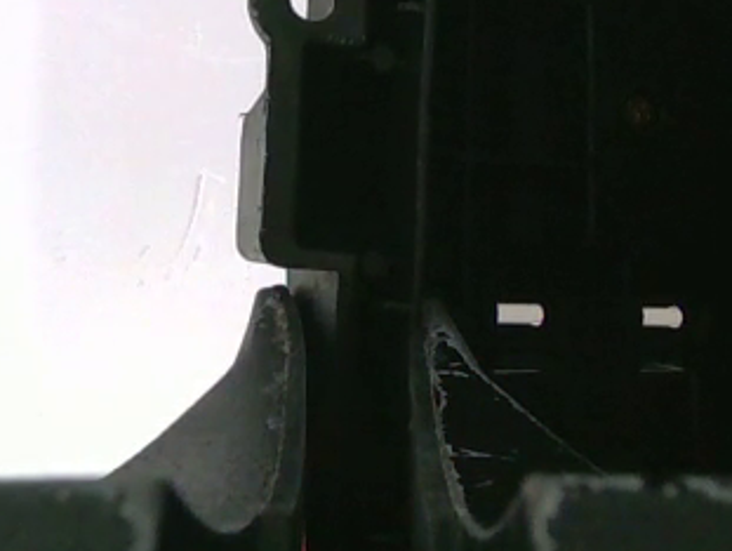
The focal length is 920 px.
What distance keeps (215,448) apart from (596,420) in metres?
0.100

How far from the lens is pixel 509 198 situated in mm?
168

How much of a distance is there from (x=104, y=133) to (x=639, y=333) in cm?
53.0

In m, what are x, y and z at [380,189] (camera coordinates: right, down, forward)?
(0.002, -0.012, 0.125)

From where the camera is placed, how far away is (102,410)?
2.175ft

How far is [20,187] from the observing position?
2.076 feet

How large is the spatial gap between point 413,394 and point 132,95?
58.3 centimetres

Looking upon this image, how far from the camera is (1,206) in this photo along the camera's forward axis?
632mm

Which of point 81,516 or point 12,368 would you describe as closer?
point 81,516

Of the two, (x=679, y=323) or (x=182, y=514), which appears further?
(x=679, y=323)

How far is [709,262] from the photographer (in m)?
0.180

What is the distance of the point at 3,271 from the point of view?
0.638 m

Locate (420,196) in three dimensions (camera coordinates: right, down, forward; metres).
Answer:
(0.007, -0.011, 0.126)

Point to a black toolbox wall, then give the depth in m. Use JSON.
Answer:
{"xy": [356, 71], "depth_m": 0.123}

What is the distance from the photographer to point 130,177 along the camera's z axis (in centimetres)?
64.5

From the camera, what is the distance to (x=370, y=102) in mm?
124

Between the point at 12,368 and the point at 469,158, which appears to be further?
the point at 12,368
